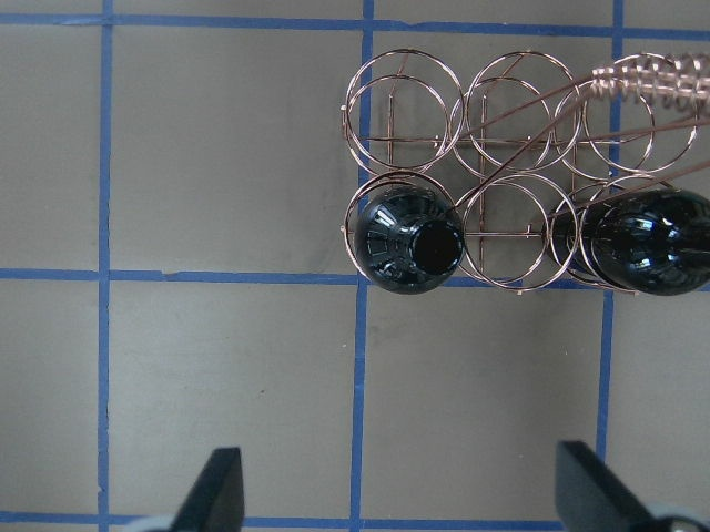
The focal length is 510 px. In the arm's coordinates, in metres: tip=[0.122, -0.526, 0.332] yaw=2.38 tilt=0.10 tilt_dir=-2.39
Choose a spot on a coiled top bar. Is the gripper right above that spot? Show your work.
Coiled top bar: pixel (677, 82)
Where the gripper would land: (369, 329)
Gap right in the image: about 0.091 m
Gap up in the image: about 0.116 m
Image right, in the arm's axes = (cos(yaw), sin(yaw)) = (cos(2.38), sin(2.38)) = (-0.724, 0.690)
Image up, in the arm's axes = (-sin(yaw), cos(yaw)) = (-0.690, -0.724)
Move = gap right * image right + gap up * image up = 0.091 * (-0.724, 0.690) + 0.116 * (-0.690, -0.724) = (-0.146, -0.021) m
Target = tip + move = (0.122, -0.526) + (-0.146, -0.021) = (-0.024, -0.547) m
Length of the move = sqrt((-0.146)^2 + (-0.021)^2) = 0.148 m
Lined up (within 0.02 m)? 0.148 >= 0.02, so no
